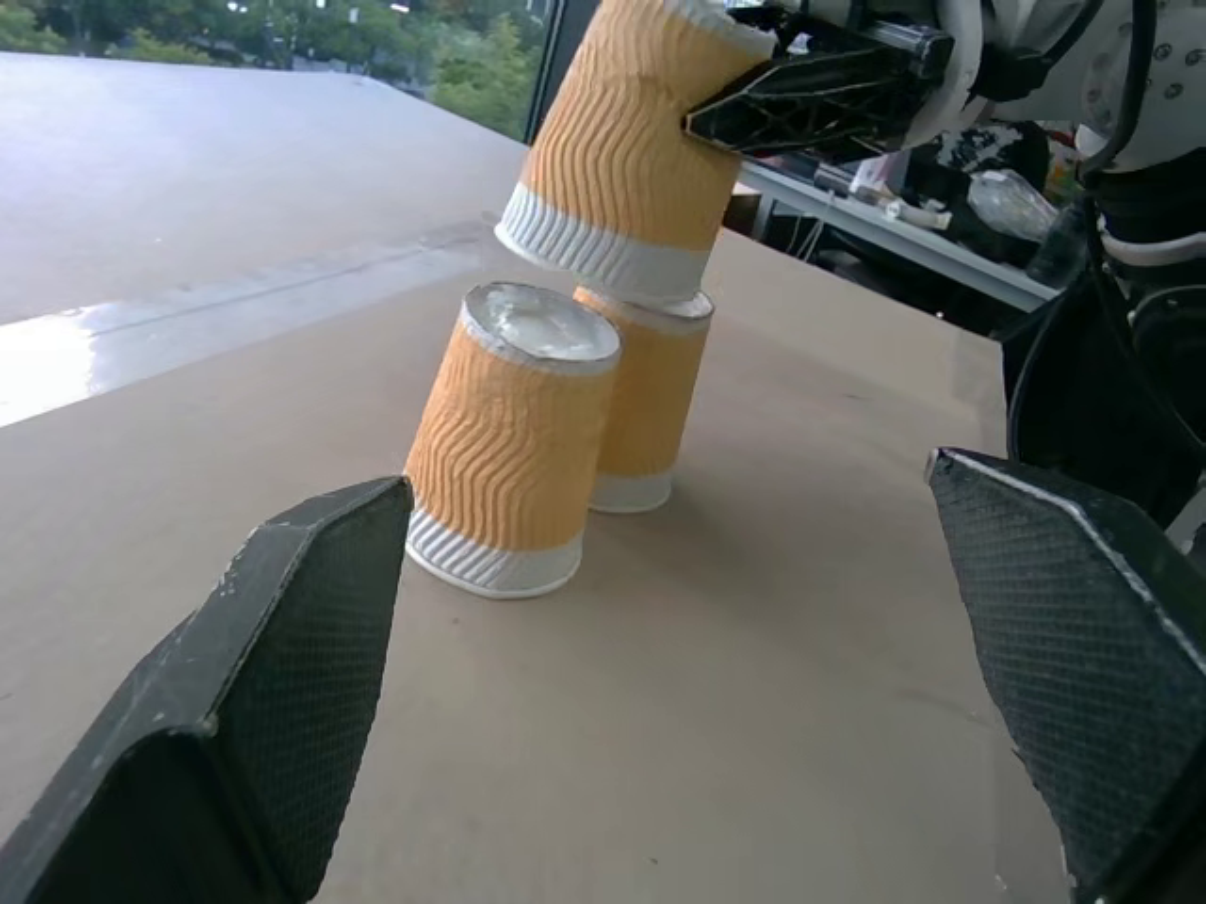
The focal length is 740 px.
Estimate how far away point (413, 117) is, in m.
0.799
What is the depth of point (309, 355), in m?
0.335
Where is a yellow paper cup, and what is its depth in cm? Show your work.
Pixel: (504, 452)
Opposite edges: (478, 592), (536, 289)
Size in pixels = √((536 − 478)² + (592 − 289)²) = 309 px
Actual size ≈ 10.2 cm
Distance = focal length × actual size / size in pixels = 740 × 10.2 / 309 = 24.4 cm
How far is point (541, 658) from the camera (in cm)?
22.6
